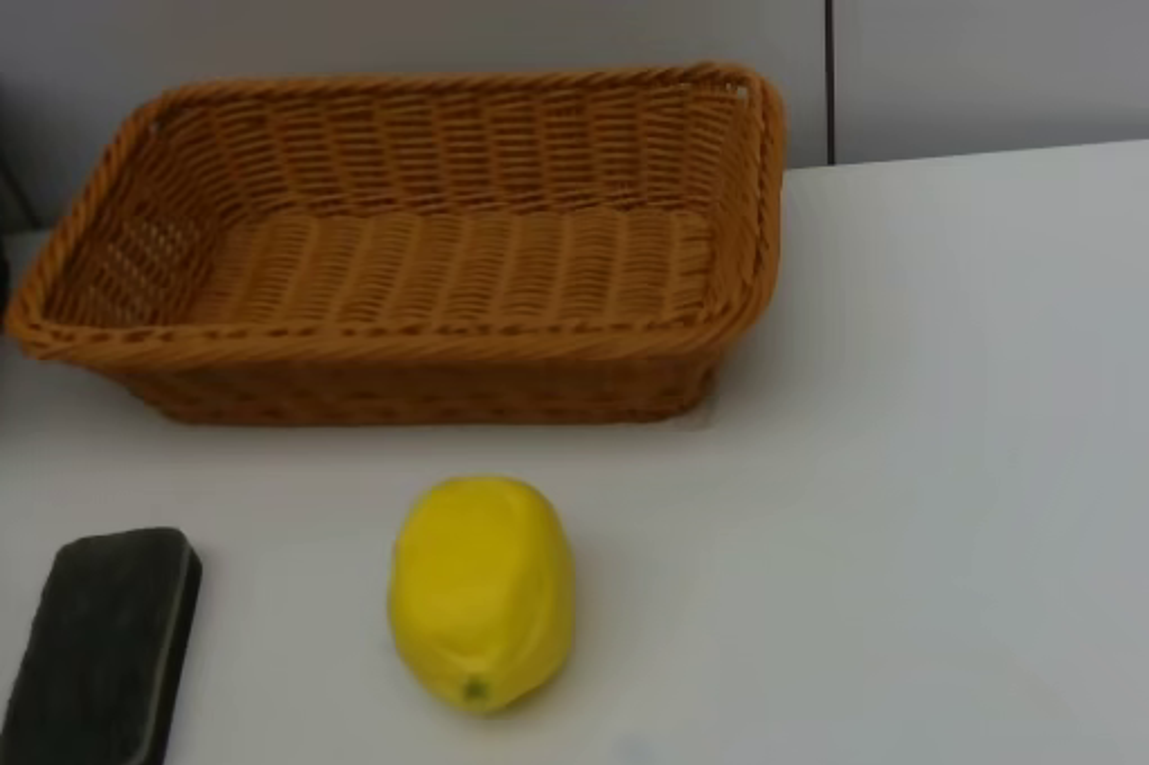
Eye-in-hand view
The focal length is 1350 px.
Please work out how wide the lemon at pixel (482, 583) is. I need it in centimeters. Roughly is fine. I'd estimate 6 cm.
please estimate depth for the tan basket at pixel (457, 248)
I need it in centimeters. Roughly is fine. Close to 63 cm.
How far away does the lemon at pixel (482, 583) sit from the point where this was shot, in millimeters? It's about 424 mm away.
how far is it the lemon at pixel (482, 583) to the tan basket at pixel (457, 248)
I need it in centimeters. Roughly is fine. It's about 26 cm.
